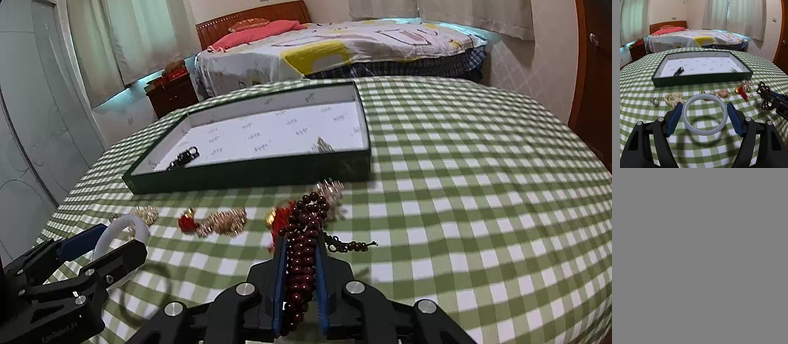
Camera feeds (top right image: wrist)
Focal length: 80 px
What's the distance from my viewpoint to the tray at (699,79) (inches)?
The depth is 8.8 inches.
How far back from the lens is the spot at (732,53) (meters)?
About 0.482 meters from the camera.
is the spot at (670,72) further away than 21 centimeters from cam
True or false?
True
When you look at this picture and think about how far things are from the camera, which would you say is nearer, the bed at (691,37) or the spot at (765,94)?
Pretty sure it's the spot at (765,94).
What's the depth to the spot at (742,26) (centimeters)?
About 120.8 centimeters.
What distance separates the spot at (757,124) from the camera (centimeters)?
6.5 centimeters from the camera.
